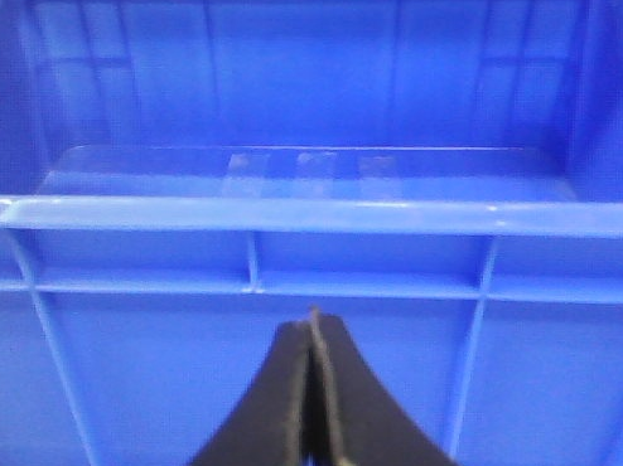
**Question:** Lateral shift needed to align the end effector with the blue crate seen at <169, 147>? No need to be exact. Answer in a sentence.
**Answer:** The horizontal offset in the image from the tool tip to the blue crate seen at <169, 147> is 11cm to the left.

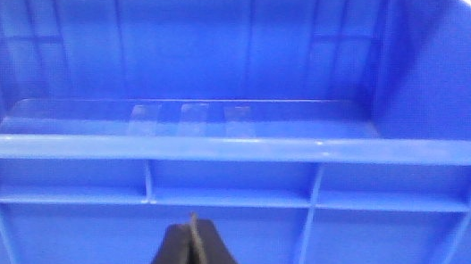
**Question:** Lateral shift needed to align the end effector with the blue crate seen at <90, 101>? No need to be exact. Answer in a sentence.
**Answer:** The horizontal offset in the image from the tool tip to the blue crate seen at <90, 101> is 11cm to the left.

